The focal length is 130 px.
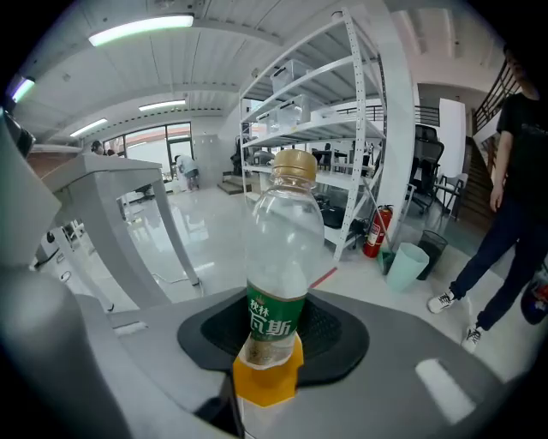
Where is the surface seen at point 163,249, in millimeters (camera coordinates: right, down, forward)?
(-1192, 285, 1156)

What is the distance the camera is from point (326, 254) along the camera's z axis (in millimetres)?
1039

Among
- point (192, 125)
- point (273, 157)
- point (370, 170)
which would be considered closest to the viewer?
point (370, 170)

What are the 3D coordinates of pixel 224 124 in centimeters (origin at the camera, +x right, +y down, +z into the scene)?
(-181.7, -368.0, 401.7)

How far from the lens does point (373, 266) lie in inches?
33.68

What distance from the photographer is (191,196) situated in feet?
10.453

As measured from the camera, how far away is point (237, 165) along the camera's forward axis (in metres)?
4.586

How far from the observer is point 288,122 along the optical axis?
3.456 ft

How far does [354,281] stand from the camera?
2.501 feet

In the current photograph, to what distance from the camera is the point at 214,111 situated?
3.539m

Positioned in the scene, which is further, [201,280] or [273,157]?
[273,157]

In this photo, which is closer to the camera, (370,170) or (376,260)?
(376,260)

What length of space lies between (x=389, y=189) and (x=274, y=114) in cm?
131.3

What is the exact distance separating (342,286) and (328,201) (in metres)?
0.957

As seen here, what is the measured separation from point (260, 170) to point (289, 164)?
5.389 feet

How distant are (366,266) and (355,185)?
638mm

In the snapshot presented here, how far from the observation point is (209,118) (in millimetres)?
3660
